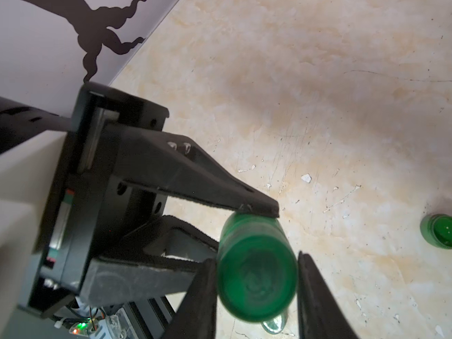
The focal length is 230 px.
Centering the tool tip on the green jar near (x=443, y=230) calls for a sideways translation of 19.9 centimetres to the right.
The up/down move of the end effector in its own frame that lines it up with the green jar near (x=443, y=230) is 10.2 centimetres down.
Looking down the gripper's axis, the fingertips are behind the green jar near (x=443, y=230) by 11.6 centimetres.
